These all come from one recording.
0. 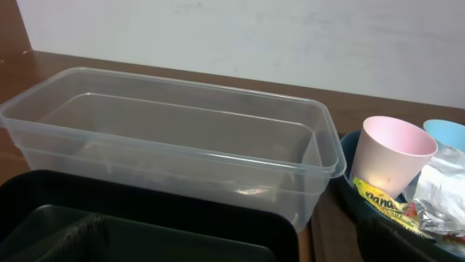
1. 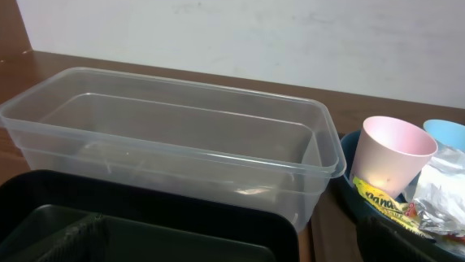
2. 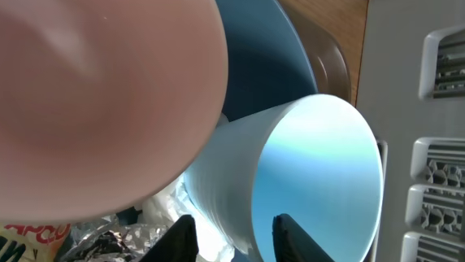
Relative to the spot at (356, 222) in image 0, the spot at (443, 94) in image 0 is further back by 11.0 inches.
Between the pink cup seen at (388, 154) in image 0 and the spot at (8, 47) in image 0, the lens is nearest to the pink cup seen at (388, 154) in image 0.
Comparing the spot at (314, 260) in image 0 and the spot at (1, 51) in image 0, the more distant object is the spot at (1, 51) in image 0.
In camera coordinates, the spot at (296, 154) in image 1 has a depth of 13.6 inches.
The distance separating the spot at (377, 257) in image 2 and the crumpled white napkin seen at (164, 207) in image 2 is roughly 8.0 inches.
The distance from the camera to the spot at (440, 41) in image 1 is 20.2 inches.
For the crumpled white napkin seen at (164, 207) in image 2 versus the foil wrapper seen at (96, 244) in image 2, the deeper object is the crumpled white napkin.
